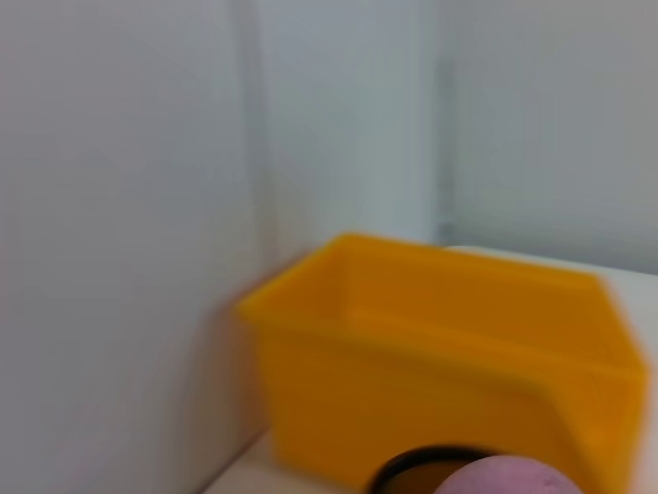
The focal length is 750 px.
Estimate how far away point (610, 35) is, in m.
0.727
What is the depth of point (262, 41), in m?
0.480
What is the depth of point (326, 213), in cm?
59.9
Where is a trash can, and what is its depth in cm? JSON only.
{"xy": [454, 362], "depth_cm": 37.7}
